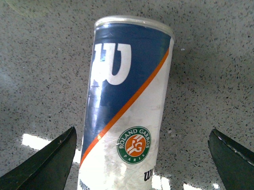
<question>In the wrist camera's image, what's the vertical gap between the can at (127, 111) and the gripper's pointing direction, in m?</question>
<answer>0.004m up</answer>
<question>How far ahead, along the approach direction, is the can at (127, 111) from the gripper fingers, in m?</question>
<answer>0.017m</answer>
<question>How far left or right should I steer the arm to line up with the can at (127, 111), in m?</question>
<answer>0.008m left</answer>
